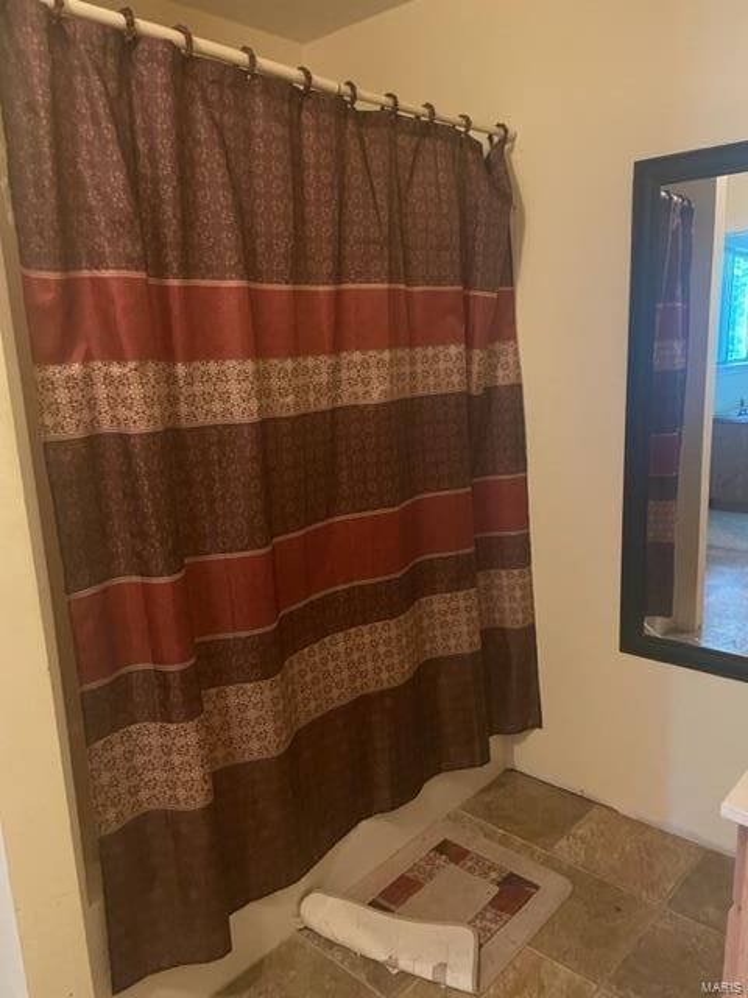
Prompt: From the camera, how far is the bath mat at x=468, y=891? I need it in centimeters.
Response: 254

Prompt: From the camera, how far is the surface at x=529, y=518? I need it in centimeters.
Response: 283

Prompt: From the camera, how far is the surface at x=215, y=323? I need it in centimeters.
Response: 205

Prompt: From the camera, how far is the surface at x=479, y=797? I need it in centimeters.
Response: 292

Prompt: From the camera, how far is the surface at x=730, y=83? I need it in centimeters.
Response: 232

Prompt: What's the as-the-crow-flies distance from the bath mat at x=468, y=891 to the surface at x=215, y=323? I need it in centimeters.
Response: 149

